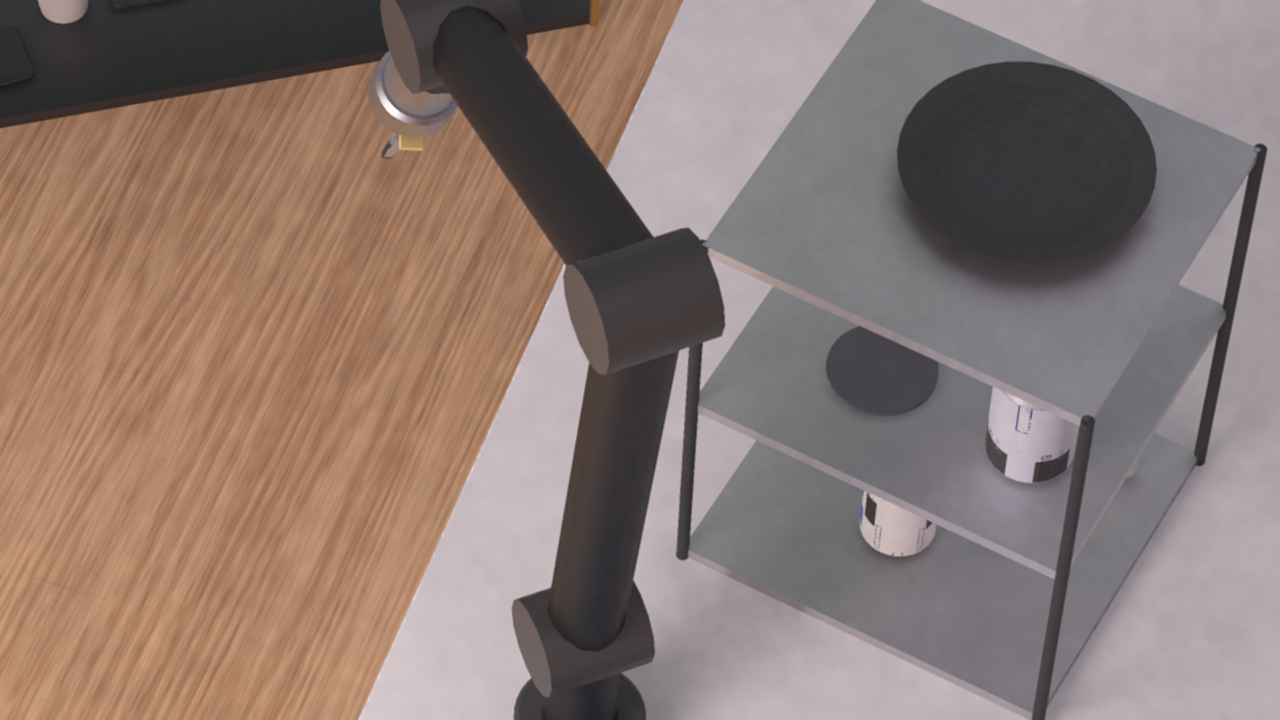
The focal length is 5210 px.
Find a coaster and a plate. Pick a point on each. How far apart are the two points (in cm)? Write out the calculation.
Coaster: pixel (879, 373), depth ≈ 436.4 cm
Plate: pixel (1026, 162), depth ≈ 423.2 cm
Difference across the image ≈ 20.6 cm
Depth difference = 436.4 - 423.2 = 13.2 cm
Straight-line distance = sqrt(difference across the image^2 + depth difference^2) = sqrt(20.6^2 + 13.2^2) = 24.5 cm
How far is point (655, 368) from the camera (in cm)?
382.9
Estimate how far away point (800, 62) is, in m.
4.86
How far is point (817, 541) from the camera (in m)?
4.52
